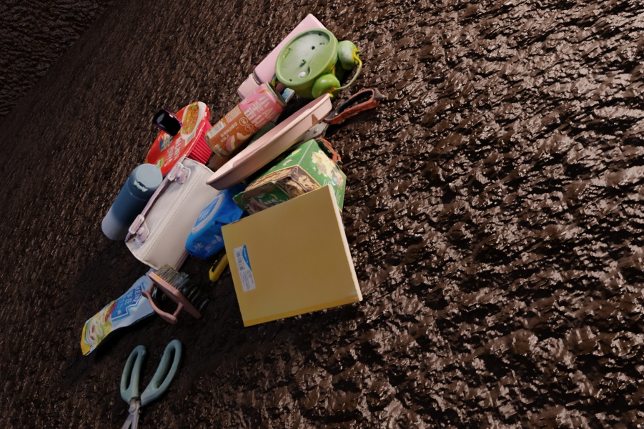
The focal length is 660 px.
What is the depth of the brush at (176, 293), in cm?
104.7
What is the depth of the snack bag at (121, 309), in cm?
116.8
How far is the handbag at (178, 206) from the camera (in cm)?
117.6
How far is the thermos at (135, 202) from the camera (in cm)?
129.7
